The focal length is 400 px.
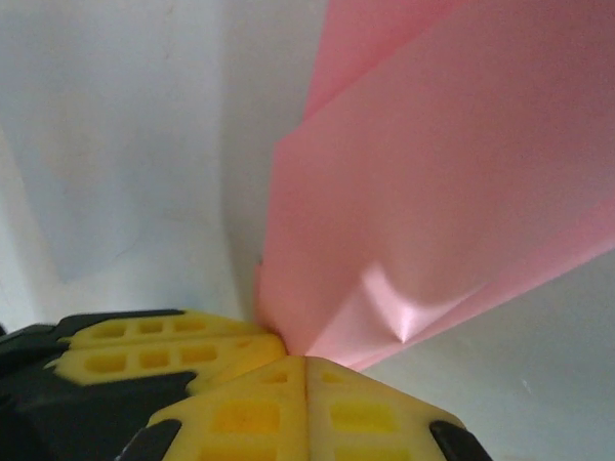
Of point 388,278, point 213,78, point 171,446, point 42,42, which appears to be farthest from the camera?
point 42,42

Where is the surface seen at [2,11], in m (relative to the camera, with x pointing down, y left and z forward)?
(-0.095, 0.132, 0.172)

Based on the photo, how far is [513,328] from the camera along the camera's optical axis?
8.2 cm

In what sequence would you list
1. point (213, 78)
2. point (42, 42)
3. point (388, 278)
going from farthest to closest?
point (42, 42)
point (213, 78)
point (388, 278)

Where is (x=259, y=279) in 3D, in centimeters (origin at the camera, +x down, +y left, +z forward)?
(1.5, 1.5, 12.7)

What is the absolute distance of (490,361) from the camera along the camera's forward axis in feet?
0.287

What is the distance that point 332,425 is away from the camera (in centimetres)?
6.4

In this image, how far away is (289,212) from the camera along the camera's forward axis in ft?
0.345

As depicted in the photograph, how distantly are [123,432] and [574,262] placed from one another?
0.101m

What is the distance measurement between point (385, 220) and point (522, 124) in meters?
0.030

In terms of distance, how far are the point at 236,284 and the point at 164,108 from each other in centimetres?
6.1

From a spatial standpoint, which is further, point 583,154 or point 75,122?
point 75,122

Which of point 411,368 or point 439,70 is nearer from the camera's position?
point 439,70

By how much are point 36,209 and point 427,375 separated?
0.239 meters

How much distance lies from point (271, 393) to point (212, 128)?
3.00 inches

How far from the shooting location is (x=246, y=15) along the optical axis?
95 mm

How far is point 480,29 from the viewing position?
6.7cm

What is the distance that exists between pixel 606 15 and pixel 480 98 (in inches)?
0.75

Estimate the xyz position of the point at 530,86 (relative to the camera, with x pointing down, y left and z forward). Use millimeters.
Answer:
(-23, -36, 65)

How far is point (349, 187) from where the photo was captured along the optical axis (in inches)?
3.45

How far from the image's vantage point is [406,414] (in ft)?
0.218

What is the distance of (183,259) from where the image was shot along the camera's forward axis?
0.151 m

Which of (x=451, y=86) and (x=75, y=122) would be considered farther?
(x=75, y=122)
